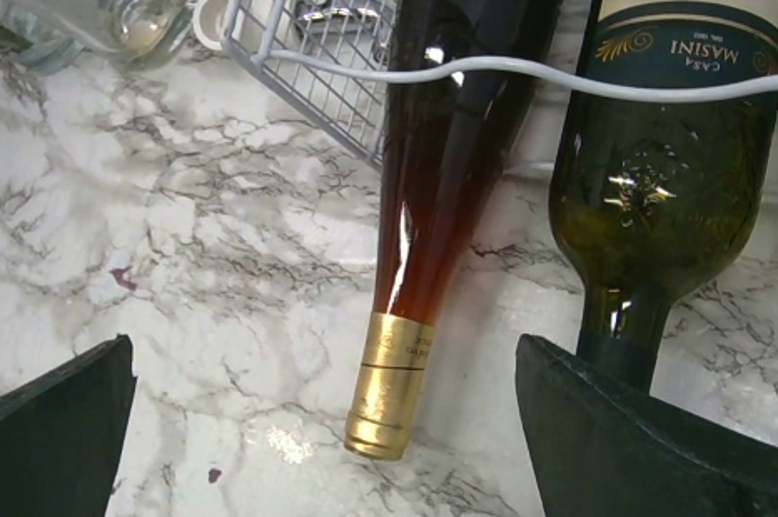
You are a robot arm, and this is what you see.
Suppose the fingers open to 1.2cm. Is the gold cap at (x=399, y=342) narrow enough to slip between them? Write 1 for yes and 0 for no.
0
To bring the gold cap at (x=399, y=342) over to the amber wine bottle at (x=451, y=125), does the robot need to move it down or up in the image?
up
